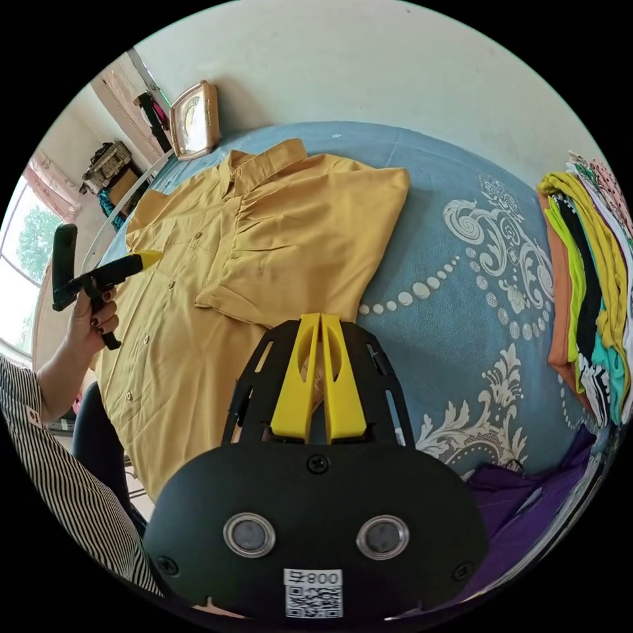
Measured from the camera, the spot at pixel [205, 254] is 13in away.
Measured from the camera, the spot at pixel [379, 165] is 13in away.
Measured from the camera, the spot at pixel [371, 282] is 10in away.
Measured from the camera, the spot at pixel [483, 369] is 7in away.
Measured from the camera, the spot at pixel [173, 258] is 14in away.
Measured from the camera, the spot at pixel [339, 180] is 12in away.
